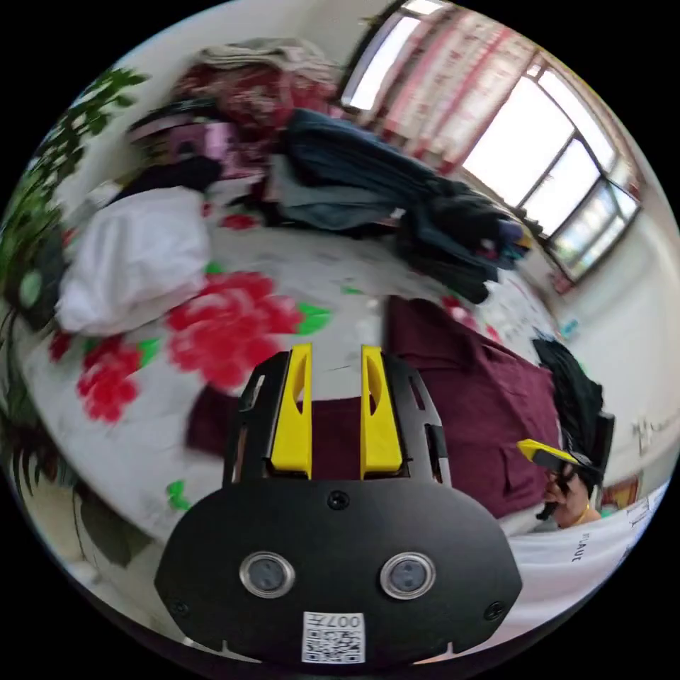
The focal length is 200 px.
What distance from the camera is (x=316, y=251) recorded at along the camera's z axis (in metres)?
0.449

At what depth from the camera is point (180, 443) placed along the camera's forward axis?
7.22 inches

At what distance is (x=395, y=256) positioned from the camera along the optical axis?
57.6 cm

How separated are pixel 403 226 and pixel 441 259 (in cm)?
15.9

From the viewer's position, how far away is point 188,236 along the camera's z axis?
0.226 meters

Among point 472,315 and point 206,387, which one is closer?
point 206,387

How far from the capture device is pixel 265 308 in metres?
0.321

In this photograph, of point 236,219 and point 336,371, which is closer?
point 336,371

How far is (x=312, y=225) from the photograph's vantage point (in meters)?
0.465

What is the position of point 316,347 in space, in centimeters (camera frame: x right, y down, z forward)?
(-4.1, 0.2, 32.0)

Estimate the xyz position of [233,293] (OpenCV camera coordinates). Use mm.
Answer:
(-191, -92, 313)

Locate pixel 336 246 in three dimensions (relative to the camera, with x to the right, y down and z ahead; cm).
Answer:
(-1.5, -26.3, 48.9)

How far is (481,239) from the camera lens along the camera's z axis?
0.422 m

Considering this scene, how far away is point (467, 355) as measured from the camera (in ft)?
1.345

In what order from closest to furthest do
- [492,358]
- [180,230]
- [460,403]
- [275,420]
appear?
[275,420] → [180,230] → [460,403] → [492,358]

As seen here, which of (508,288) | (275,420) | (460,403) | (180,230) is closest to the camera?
(275,420)

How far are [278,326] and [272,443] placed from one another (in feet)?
0.877

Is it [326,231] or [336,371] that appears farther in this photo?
[326,231]

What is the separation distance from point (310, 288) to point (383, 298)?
169 millimetres

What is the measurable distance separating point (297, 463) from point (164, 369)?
286 millimetres

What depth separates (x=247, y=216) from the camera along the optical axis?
438mm

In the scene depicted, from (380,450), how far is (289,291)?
13.46 inches

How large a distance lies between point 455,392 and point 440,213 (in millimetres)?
438
